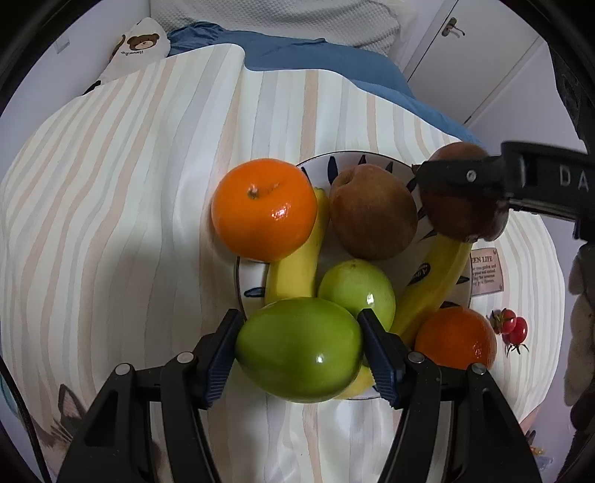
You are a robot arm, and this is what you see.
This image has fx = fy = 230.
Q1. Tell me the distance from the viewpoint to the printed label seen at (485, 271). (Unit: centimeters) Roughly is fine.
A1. 17

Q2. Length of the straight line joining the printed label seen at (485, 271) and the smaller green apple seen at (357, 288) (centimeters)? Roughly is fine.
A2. 16

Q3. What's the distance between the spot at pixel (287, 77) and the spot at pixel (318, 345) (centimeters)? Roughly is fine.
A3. 23

